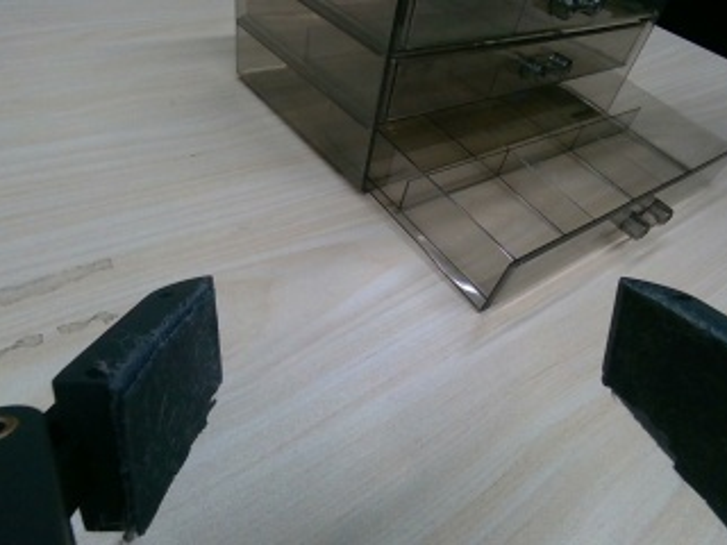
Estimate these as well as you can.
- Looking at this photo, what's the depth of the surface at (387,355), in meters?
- 0.185 m.
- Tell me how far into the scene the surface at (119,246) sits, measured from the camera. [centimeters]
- 19.8 cm.
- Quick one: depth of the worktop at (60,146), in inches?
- 9.1 in.
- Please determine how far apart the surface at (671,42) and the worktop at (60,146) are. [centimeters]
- 57.3 cm.
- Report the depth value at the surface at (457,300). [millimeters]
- 210 mm.
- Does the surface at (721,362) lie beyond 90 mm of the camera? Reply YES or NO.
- NO.
